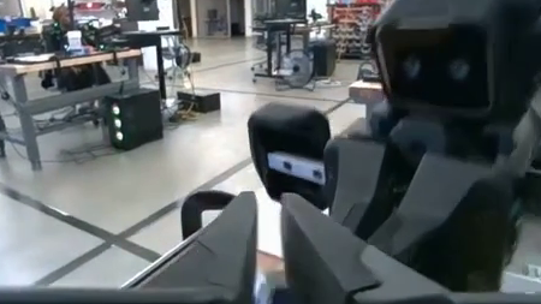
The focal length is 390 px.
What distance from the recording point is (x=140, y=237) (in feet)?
7.02

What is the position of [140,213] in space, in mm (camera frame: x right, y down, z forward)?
(-832, 390, 2422)

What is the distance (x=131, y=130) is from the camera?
359.5 centimetres

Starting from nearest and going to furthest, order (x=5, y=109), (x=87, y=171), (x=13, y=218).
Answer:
1. (x=13, y=218)
2. (x=87, y=171)
3. (x=5, y=109)

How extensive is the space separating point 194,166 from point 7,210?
1352 mm

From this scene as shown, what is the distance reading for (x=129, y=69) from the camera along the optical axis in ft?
12.66

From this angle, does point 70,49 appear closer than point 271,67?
Yes

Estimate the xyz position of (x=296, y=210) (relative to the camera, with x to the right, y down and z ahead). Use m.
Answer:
(0.006, 0.014, 0.093)

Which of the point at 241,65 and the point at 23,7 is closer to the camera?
the point at 23,7

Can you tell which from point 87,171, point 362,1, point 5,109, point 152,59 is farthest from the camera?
point 362,1

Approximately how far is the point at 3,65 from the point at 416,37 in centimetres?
373.8

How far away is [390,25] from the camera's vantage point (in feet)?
0.52

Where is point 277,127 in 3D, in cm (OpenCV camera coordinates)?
(0.3, -1.3, 20.7)

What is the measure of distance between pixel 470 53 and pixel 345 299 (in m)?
0.12

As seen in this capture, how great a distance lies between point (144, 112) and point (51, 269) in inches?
81.13

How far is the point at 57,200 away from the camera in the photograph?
2582 millimetres

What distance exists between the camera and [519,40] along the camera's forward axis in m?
0.14

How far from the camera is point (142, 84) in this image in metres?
4.31

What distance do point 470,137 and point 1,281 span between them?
7.229 ft

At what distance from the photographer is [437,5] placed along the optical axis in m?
0.15

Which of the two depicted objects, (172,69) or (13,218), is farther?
(172,69)

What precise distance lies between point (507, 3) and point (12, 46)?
13.524ft

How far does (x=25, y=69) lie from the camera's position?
296.5cm
